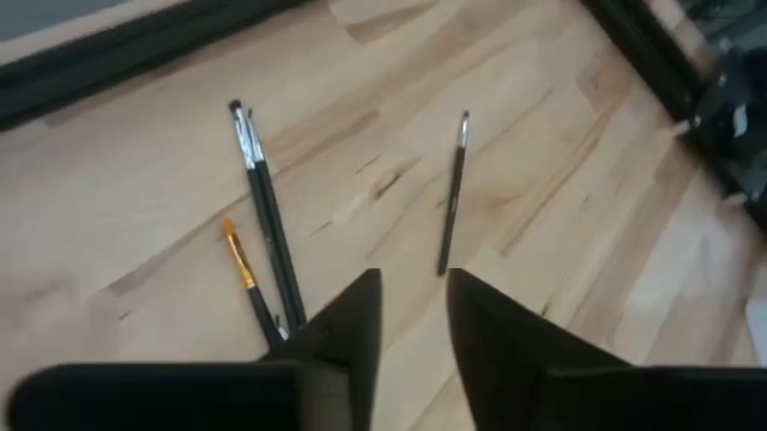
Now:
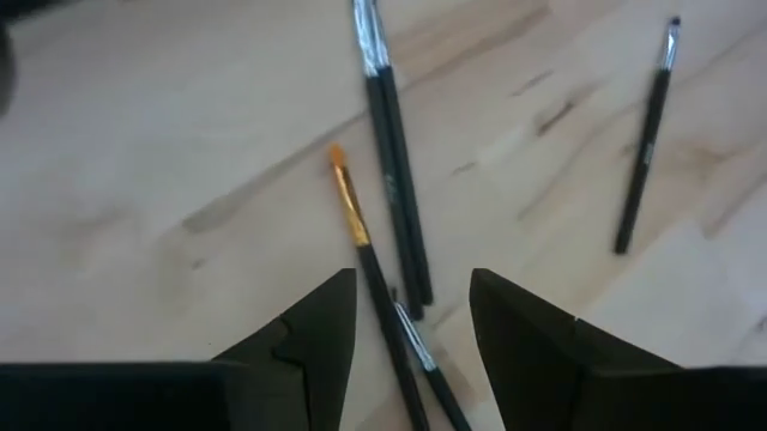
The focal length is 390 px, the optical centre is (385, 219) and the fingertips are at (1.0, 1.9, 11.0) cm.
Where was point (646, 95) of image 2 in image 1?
[450, 165]
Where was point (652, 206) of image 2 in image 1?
[461, 240]
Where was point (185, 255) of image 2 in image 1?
[112, 311]
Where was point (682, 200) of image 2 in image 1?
[483, 233]
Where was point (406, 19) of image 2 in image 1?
[275, 127]
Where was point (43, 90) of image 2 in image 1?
out of view
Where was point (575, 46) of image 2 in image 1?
[399, 135]
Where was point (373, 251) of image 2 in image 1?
[259, 291]
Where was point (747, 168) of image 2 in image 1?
[526, 205]
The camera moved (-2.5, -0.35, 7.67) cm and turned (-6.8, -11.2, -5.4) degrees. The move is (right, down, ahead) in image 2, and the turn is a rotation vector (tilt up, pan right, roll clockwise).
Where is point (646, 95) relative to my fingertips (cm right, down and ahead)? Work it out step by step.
Same point in image 1: (450, 165)
Lens distortion: small
Corrected for the turn = (450, 165) rotated by (6.8, 11.2, 5.4) degrees = (542, 123)
Shift in x = 542 - 646 = -104 px
Pixels from centre = 542 - 385 = 157 px
Depth = (focal length · move right - pixels from centre · move ahead) / shift = (390 · (-2.5) - 157 · 7.67) / (-104) = (-975 - 1204.19) / (-104) = -2179.19 / (-104) = 21.0 cm
Right of the camera ≈ 14.3 cm
Down from the camera ≈ -6.8 cm
Offset = (right, down, depth) - fingertips = (14.3, -6.8, 21.0) - (1.0, 1.9, 11.0) = (13.3, -8.7, 10.0) cm
Would the fingertips close on that exact spot? no
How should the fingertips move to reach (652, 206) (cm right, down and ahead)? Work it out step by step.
Same point in image 1: (461, 240)
Lens distortion: small
Corrected for the turn = (461, 240) rotated by (6.8, 11.2, 5.4) degrees = (544, 205)
Shift in x = 544 - 652 = -108 px
Pixels from centre = 544 - 385 = 159 px
Depth = (focal length · move right - pixels from centre · move ahead) / shift = (390 · (-2.5) - 159 · 7.67) / (-108) = (-975 - 1219.53) / (-108) = -2194.53 / (-108) = 20.3 cm
Right of the camera = (x - centre x) · depth / focal length = (652 - 385) · 20.3 / 390 = 13.9 cm
Down from the camera = (y - centre y) · depth / focal length = (206 - 219) · 20.3 / 390 = -0.7 cm
Offset = (right, down, depth) - fingertips = (13.9, -0.7, 20.3) - (1.0, 1.9, 11.0) = (12.9, -2.6, 9.3) cm
Would the fingertips close on that exact spot? no
